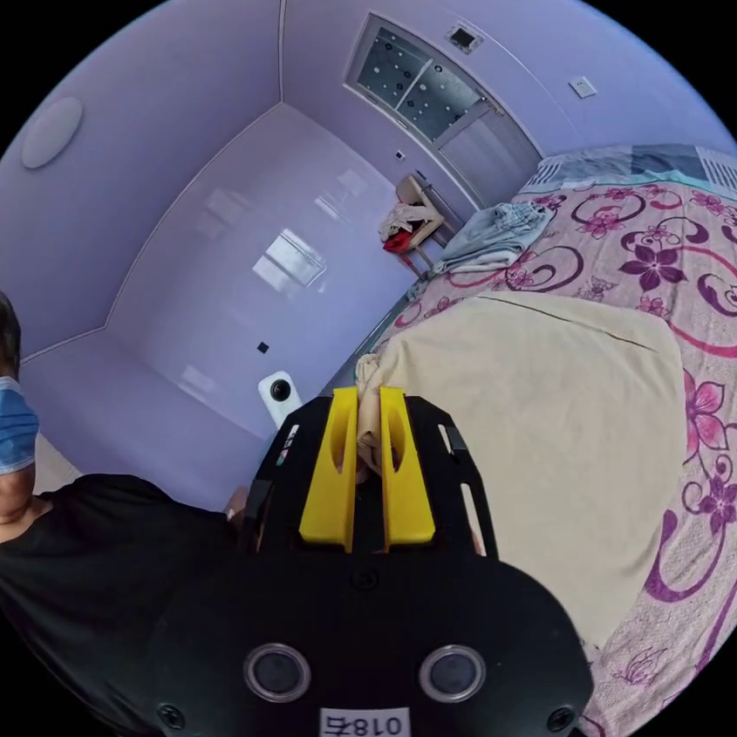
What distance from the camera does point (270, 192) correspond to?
1995 millimetres

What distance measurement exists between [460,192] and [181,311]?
2.811 metres

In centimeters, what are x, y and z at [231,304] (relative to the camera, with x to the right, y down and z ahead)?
(-135.8, -65.4, 221.3)

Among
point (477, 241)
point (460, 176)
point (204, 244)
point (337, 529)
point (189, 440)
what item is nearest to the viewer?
point (337, 529)

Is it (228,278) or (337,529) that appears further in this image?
(228,278)

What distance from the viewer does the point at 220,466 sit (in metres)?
2.536

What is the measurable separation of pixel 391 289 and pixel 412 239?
2.110 ft

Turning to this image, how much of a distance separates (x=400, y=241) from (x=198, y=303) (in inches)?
81.69

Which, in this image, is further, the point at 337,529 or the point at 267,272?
the point at 267,272

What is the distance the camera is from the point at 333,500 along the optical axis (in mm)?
65

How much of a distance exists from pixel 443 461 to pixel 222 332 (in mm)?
2686

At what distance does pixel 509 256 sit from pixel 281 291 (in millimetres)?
2188

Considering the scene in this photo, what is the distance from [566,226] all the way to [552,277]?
0.801 ft

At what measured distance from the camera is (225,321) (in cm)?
224.1

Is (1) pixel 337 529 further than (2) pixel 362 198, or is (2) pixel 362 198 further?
(2) pixel 362 198

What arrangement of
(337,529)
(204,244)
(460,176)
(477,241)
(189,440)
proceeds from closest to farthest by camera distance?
(337,529), (477,241), (460,176), (204,244), (189,440)

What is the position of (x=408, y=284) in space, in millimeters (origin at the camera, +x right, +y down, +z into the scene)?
(440, -933, 2648)

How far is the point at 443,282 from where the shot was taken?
0.856 metres

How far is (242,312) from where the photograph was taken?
2.272 meters

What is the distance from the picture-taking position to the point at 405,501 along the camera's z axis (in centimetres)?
6.5

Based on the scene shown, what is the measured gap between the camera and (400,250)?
2292mm

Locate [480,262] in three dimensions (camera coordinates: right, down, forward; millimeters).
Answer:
(354, -344, 710)

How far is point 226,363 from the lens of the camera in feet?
7.718
